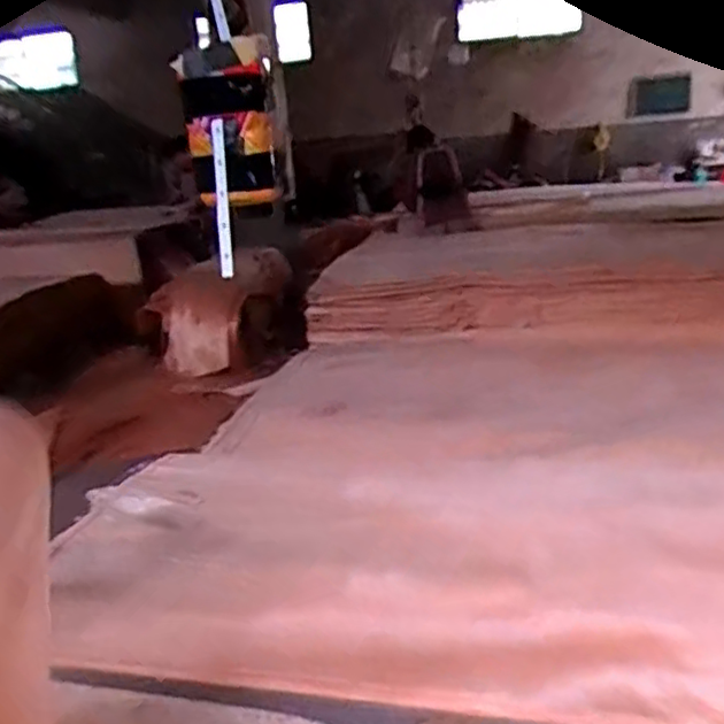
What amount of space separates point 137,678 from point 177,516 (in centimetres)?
39.5

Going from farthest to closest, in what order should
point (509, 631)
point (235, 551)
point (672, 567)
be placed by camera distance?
point (235, 551)
point (672, 567)
point (509, 631)

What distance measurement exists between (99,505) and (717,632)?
105.1cm

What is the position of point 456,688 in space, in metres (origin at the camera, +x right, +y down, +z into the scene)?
(0.114, 0.392, 0.889)

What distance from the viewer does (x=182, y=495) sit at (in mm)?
1430

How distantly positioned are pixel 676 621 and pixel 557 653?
0.569ft

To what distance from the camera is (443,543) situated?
1170mm

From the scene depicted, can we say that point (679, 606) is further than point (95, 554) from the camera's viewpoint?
No

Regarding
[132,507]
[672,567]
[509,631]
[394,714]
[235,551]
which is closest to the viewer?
[394,714]

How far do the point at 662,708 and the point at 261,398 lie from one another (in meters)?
1.990

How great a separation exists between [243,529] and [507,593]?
476 mm

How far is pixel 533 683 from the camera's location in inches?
34.78

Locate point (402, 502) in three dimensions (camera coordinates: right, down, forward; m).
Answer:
(0.072, 0.250, 1.315)

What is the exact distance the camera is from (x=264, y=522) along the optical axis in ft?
4.254

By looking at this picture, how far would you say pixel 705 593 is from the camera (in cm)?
104.7

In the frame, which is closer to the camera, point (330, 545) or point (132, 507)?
point (330, 545)

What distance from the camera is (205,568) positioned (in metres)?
1.204

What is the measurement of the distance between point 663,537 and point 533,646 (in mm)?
377

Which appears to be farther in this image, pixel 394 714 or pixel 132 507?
pixel 132 507

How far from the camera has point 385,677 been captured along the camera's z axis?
36.32 inches

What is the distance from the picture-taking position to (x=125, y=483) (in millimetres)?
1493

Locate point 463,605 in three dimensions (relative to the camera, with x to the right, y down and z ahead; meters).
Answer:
(0.140, 0.334, 1.019)

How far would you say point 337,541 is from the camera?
1.210 m
